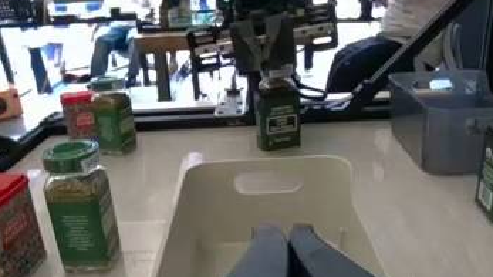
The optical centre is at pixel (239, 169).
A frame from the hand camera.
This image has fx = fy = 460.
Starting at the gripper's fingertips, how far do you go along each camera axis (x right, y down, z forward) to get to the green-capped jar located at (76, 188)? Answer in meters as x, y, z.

(-0.143, -0.005, 0.263)

